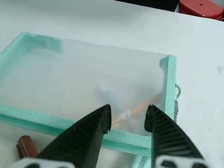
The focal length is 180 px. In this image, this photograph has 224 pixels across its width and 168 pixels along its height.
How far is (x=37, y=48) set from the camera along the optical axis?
0.273m

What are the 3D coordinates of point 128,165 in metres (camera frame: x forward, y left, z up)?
(0.181, -0.017, -0.082)

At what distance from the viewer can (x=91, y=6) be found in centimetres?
35.9

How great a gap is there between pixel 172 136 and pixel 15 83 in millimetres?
204

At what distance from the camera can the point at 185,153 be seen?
0.082 meters

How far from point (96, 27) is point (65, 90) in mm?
143

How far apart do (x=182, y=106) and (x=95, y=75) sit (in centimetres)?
12.5

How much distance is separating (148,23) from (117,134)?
0.819 ft

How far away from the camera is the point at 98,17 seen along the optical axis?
33.8 cm

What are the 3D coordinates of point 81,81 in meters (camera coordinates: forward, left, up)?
(0.241, 0.041, 0.003)

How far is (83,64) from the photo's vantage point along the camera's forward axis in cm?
25.9

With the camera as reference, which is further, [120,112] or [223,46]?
[223,46]

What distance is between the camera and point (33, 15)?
31.7 cm

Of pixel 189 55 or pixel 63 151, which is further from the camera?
pixel 189 55

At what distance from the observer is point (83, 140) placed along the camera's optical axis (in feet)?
0.318

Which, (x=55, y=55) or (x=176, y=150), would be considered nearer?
(x=176, y=150)

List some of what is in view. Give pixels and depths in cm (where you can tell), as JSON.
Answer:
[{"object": "thin tan pencil", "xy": [139, 105], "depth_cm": 23.0}, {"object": "pouch", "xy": [167, 83]}, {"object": "zipper ring", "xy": [177, 91]}]

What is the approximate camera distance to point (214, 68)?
288 millimetres
